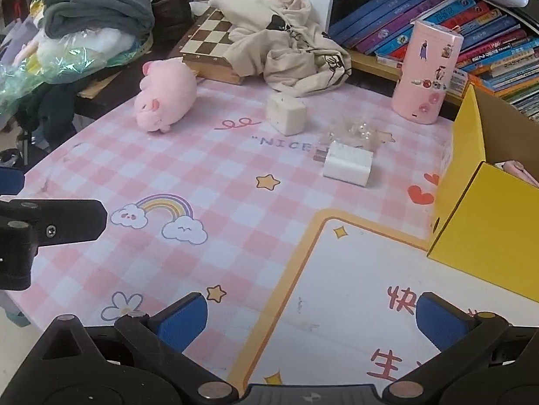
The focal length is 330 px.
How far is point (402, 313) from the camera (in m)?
0.258
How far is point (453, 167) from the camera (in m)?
0.326
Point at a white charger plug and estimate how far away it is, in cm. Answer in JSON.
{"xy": [347, 163], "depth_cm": 34.9}
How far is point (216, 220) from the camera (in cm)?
30.0
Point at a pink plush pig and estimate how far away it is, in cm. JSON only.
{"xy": [164, 95], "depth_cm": 35.7}
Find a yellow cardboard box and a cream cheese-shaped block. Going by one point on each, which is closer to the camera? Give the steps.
Yellow cardboard box: at (534, 233), depth ≈ 23.3 cm
Cream cheese-shaped block: at (286, 115), depth ≈ 39.4 cm
Compare the depths: 23.3 < 39.4
Closer: yellow cardboard box
